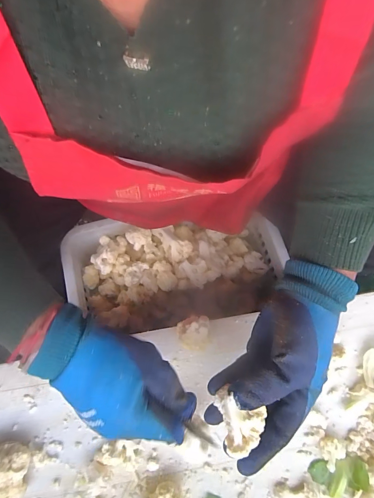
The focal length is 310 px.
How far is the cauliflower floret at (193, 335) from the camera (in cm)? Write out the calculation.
Edges: (193, 315), (193, 350)
Real size ≈ 4.4 cm
Size in pixels = 350 − 315 = 35 px
Distance = focal length × real size ÷ size in pixels = 310 × 4.4 ÷ 35 = 39.0 cm
